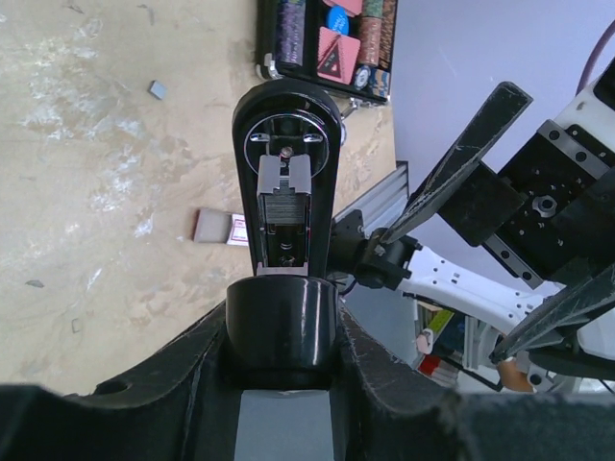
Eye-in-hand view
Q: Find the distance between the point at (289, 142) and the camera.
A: Close to 5.1 in.
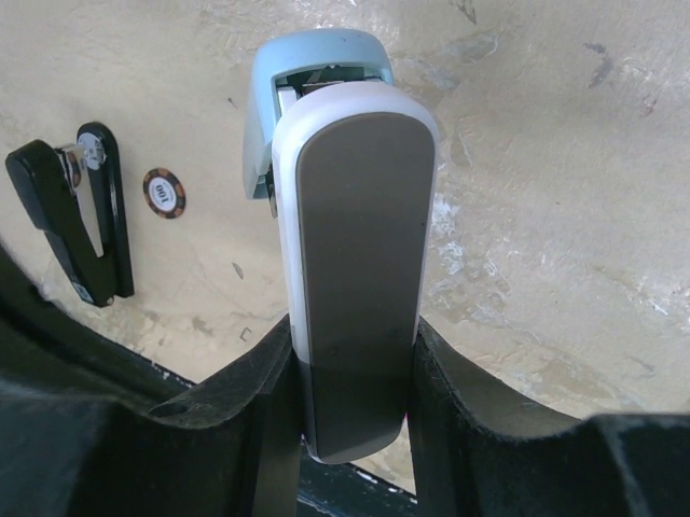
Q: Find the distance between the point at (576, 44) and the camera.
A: Close to 8.7 in.
